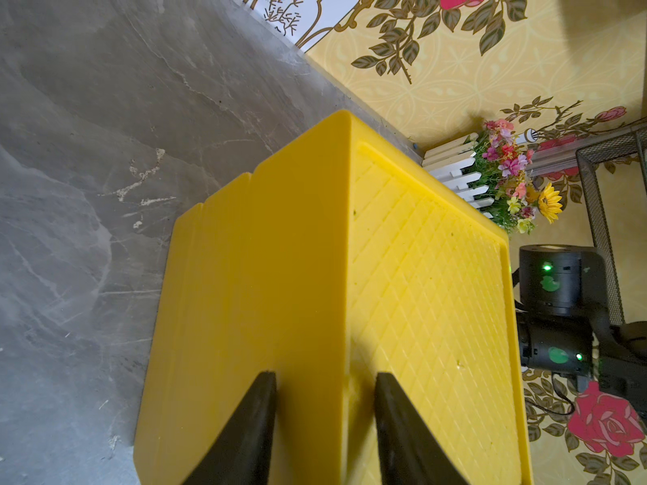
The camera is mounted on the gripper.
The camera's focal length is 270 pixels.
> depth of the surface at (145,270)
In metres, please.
0.235 m
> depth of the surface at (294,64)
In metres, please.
0.386 m
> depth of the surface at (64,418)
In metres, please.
0.193 m
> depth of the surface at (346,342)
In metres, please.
0.081 m
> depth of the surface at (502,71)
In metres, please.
0.444 m
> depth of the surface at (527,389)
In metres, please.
0.665 m
